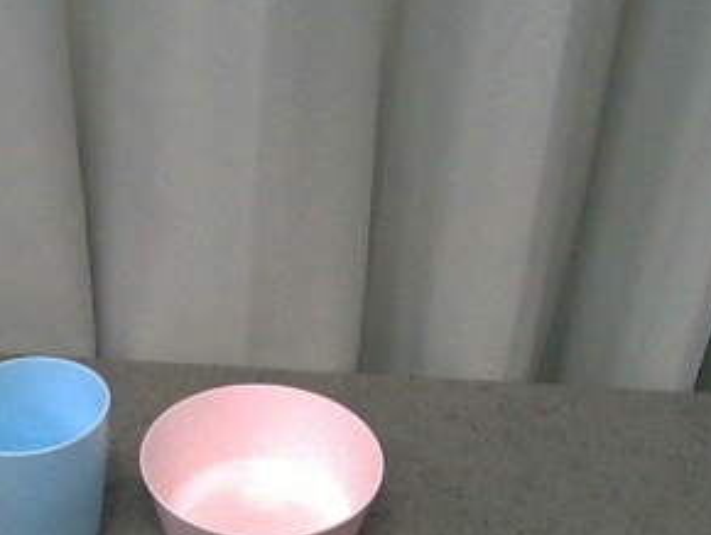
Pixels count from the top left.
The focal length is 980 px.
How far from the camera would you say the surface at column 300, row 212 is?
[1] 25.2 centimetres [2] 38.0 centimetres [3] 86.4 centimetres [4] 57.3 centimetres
4
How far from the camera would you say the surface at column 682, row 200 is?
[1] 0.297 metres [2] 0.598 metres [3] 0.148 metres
2
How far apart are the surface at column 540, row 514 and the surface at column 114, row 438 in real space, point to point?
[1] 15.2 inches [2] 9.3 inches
2
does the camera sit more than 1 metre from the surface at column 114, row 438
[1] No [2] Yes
1
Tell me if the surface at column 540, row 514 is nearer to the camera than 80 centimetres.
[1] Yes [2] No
1
